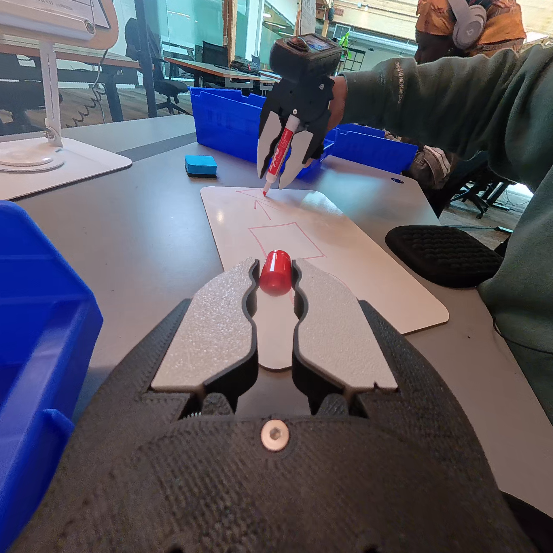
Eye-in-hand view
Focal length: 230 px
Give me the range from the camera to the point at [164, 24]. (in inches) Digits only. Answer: 170.9
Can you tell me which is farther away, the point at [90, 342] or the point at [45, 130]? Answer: point at [45, 130]
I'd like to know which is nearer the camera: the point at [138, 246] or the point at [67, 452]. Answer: point at [67, 452]
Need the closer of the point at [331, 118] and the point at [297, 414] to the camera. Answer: point at [297, 414]
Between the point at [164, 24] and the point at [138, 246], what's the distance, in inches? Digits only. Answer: 256.6
